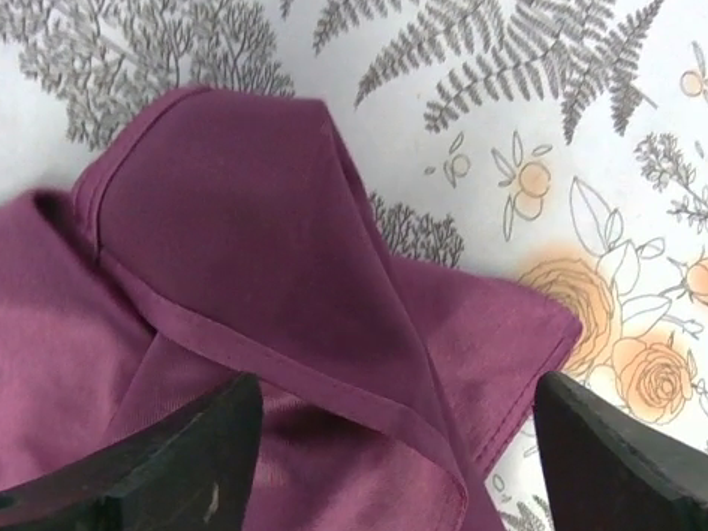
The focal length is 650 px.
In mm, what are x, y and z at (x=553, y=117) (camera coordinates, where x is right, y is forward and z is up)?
(62, 199, 46)

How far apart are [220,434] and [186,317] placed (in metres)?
0.043

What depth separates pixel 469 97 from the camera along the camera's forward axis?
0.193 m

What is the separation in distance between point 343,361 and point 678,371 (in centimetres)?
12.0

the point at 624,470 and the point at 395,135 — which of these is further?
the point at 395,135

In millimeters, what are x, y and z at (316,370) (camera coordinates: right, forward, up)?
(-9, 158, -26)

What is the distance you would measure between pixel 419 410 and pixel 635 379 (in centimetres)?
8.5

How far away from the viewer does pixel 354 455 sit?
0.543 ft

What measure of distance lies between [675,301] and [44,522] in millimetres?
197

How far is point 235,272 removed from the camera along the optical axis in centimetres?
15.7

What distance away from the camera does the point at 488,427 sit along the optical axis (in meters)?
0.190

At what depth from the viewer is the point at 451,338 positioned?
7.28 inches

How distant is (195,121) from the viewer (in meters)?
0.159

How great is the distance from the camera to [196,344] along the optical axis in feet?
0.504

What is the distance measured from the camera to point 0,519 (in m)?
0.068

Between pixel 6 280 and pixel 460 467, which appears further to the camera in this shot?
pixel 460 467

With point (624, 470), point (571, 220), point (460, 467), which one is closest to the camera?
point (624, 470)

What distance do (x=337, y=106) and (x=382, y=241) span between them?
0.040m

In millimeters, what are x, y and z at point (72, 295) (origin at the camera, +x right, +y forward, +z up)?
(-64, 151, -7)

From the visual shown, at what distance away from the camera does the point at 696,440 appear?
0.207 metres

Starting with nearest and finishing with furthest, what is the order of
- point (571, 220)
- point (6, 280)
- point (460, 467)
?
point (6, 280) → point (460, 467) → point (571, 220)

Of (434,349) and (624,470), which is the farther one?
(434,349)

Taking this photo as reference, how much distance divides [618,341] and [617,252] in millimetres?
29
